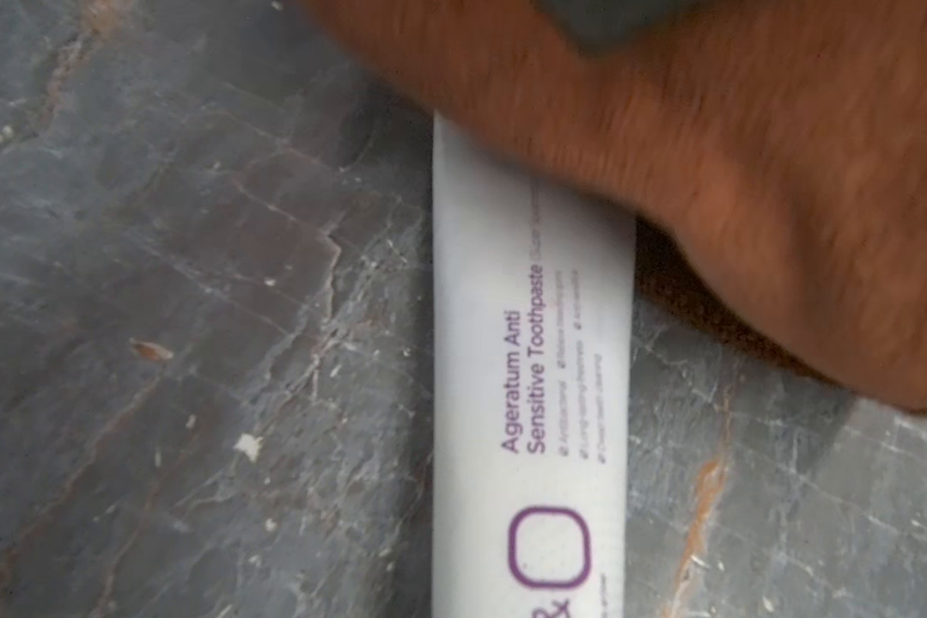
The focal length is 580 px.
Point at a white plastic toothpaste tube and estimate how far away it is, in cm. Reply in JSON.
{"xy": [535, 248], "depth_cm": 10.0}
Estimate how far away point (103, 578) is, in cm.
9.3
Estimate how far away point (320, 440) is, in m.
0.107
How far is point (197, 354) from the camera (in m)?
0.107
